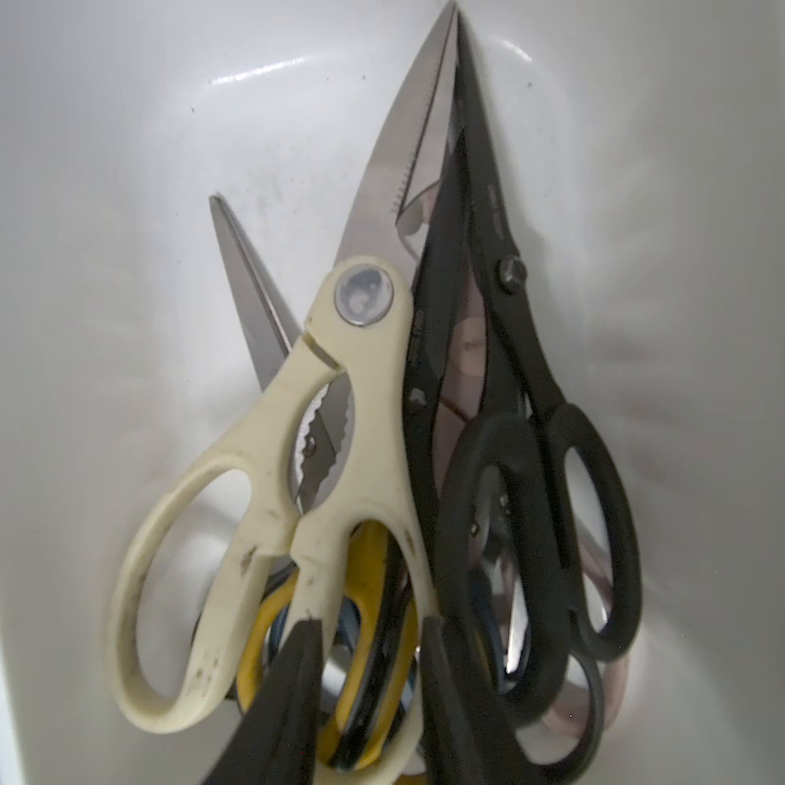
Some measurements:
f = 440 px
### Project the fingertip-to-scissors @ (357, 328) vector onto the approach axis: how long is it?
Close to 4.3 cm.

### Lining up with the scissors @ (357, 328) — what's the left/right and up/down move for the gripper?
Jog 0.4 cm left and 5.2 cm up.

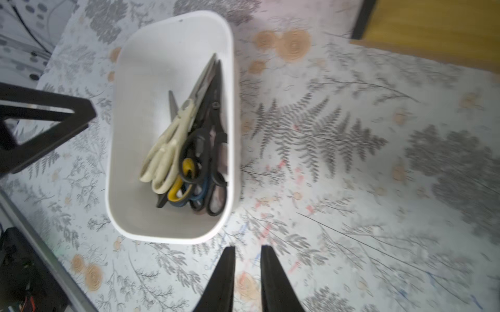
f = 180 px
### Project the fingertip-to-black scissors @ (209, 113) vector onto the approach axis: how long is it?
Close to 17.3 cm.

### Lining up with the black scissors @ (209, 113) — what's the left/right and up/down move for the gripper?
Jog 5.4 cm left and 3.0 cm up.

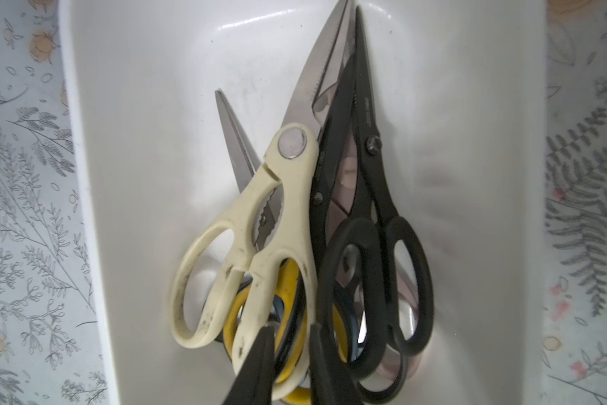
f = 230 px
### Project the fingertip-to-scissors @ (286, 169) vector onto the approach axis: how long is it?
Close to 4.3 cm.

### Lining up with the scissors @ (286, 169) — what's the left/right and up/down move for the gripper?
Jog 0.3 cm left and 5.3 cm up.

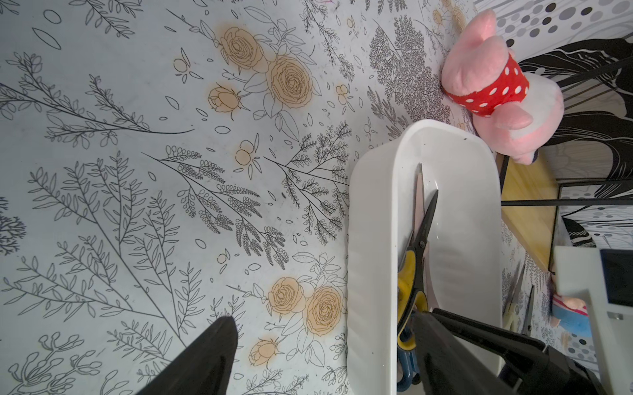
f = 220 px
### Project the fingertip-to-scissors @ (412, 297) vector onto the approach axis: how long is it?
Close to 8.4 cm.

